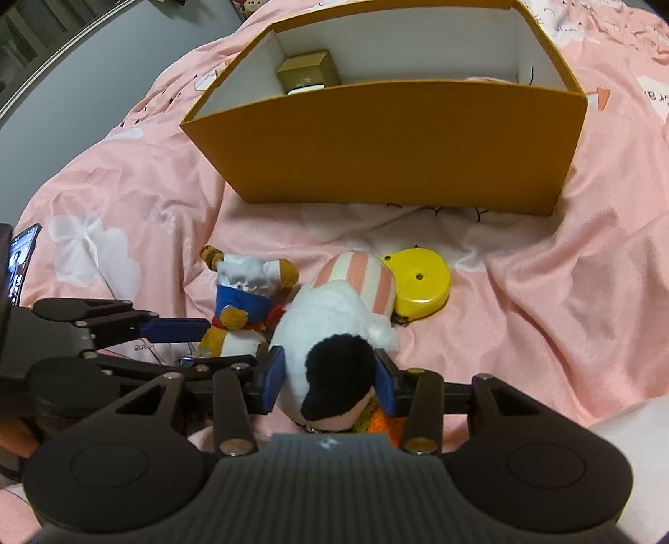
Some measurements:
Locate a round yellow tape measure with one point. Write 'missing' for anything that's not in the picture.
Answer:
<418, 282>
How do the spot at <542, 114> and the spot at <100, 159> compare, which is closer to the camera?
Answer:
Pretty sure it's the spot at <542, 114>.
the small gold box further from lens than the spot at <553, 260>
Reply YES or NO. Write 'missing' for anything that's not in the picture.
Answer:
YES
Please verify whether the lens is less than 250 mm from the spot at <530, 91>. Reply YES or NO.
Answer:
YES
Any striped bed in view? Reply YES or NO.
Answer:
NO
